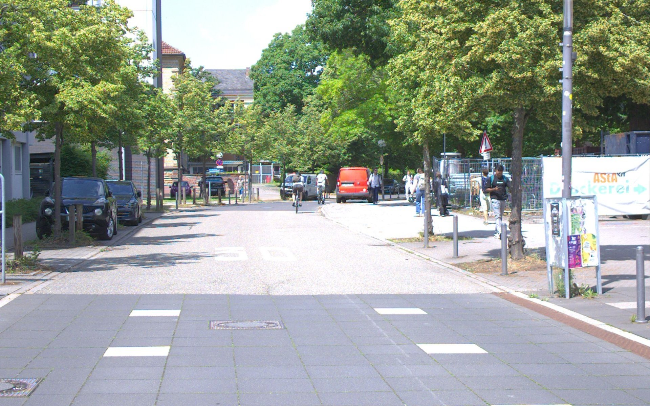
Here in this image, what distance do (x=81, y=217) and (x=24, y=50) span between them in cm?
1012

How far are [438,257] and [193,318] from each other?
1021cm

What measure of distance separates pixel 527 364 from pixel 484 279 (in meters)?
8.05

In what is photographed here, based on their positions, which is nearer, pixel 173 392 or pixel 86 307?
pixel 173 392

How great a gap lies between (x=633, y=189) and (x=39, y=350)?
2662 cm

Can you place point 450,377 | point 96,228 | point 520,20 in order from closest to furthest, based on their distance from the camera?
point 450,377
point 520,20
point 96,228

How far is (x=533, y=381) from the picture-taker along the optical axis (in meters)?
9.11

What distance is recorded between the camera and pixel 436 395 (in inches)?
333

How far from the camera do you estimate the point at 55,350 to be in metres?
10.3

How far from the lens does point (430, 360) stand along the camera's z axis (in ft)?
32.8

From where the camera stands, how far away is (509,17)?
17.4 meters

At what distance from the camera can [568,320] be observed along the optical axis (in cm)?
1283

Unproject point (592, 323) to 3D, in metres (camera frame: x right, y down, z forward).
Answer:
(2.90, 1.34, 12.51)

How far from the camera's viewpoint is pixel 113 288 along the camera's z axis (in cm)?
1594

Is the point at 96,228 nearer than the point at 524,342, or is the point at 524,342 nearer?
the point at 524,342

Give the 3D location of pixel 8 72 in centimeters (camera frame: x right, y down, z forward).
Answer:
(-469, -187, 1729)

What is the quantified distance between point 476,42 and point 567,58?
251 cm

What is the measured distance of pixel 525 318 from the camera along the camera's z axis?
42.9ft

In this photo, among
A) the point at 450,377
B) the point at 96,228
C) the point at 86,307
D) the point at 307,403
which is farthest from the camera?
the point at 96,228

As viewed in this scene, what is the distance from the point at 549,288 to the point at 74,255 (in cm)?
1063

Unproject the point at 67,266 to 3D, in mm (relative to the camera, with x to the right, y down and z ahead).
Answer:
(-4435, 1167, 20112)

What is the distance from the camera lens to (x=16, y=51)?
20.1 m

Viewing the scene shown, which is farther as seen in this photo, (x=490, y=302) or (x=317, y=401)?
(x=490, y=302)
